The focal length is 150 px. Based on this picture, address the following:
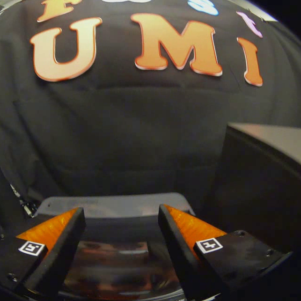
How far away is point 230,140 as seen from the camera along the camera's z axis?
0.913 feet

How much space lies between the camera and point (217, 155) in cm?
68.5

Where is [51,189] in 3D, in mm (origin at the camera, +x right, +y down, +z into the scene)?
(-507, 248, 644)

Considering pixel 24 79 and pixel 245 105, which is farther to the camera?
pixel 245 105

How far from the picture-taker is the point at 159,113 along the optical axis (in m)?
0.574

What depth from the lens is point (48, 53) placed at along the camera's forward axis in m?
0.377

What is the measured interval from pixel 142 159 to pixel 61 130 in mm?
373

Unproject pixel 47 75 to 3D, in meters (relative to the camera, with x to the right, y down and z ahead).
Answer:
(-0.395, -0.352, 0.423)

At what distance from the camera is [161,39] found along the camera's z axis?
438 millimetres

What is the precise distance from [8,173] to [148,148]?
0.701 meters

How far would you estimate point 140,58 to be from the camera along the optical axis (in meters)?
0.467

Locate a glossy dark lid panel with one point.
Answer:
(117, 265)

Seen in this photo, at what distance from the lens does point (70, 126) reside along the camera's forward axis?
53.7 cm

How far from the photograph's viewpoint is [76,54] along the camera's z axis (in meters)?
0.411

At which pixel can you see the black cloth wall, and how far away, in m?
(108, 134), 0.576 m

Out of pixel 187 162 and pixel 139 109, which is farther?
pixel 187 162

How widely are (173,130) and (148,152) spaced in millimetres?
148

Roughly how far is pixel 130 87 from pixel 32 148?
544mm
